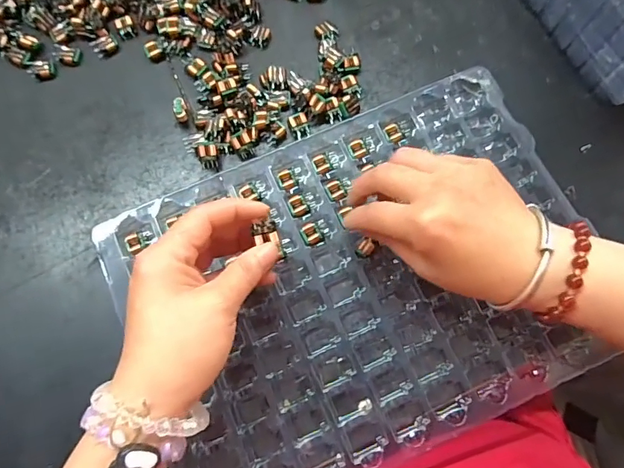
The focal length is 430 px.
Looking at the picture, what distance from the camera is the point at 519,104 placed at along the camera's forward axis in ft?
1.186

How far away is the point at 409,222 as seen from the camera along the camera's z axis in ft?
0.773

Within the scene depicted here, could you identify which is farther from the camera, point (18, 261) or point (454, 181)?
point (18, 261)

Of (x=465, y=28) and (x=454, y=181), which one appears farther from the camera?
(x=465, y=28)

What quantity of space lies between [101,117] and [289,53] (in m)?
0.167

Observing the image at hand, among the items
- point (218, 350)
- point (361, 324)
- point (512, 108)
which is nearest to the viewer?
point (218, 350)

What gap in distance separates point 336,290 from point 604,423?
0.746 metres

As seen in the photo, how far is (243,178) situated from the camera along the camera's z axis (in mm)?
338

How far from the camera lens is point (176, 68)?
369mm

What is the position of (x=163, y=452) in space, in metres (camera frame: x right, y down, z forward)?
(-0.070, 0.103, 0.205)

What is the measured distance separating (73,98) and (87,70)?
27 millimetres

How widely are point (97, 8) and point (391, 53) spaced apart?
255 millimetres

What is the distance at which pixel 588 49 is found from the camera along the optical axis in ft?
1.135

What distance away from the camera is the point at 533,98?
0.364 meters

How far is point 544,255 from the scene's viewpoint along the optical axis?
232mm

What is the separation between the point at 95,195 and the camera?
0.344 metres

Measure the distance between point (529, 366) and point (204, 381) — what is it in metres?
0.225

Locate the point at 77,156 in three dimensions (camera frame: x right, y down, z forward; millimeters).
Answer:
(-192, -63, 353)

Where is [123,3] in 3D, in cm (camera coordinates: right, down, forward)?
(-16.3, -19.9, 37.3)

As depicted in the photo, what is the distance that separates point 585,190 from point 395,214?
196mm

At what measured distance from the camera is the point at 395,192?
25.6 centimetres

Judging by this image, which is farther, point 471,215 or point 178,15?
point 178,15

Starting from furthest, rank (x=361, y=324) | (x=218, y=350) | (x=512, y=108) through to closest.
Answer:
(x=512, y=108), (x=361, y=324), (x=218, y=350)
